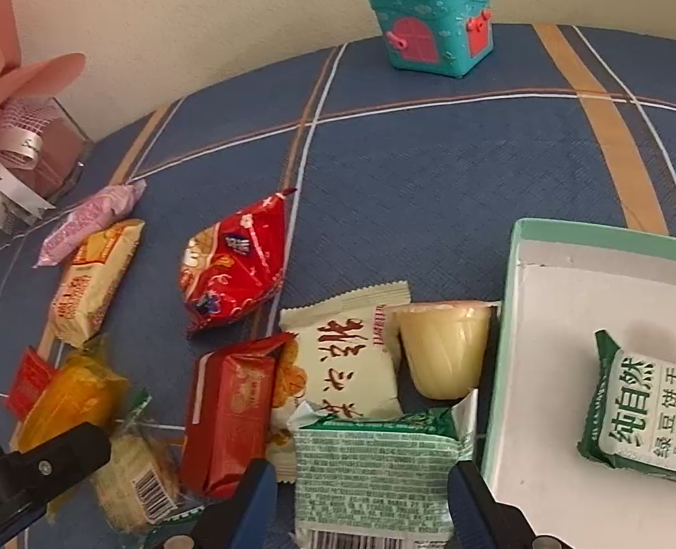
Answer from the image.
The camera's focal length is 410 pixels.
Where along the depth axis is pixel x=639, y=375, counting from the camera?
11.2 centimeters.
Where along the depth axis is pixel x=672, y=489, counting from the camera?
10.2 centimeters.
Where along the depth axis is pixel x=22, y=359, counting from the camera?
28.2 centimeters.
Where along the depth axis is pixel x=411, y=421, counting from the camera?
12.6 centimeters.
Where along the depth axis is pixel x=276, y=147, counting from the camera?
29.1 centimeters.
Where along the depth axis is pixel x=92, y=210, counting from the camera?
27.6 centimeters.
